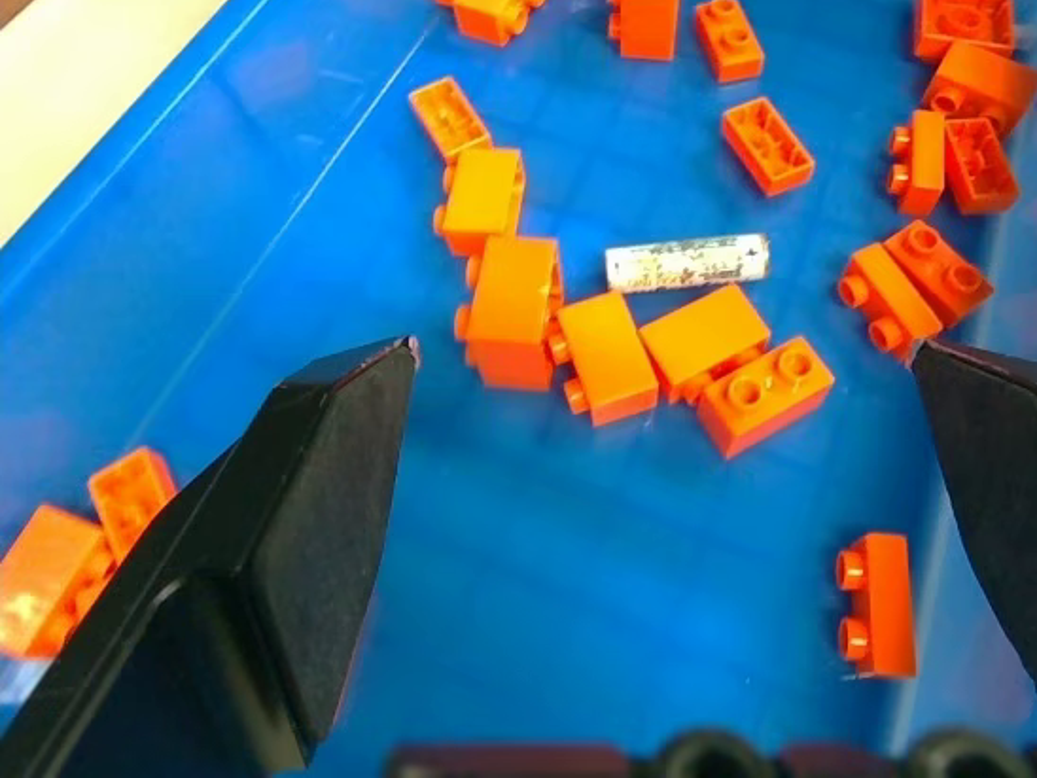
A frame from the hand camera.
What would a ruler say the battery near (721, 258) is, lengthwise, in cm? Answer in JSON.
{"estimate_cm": 4.5}

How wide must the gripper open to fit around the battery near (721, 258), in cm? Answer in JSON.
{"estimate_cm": 1.3}

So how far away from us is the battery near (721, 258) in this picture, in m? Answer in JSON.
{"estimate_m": 0.204}

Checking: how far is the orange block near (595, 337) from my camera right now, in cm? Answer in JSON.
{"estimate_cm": 19.4}

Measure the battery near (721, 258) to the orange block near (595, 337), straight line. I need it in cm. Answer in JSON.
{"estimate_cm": 4.2}

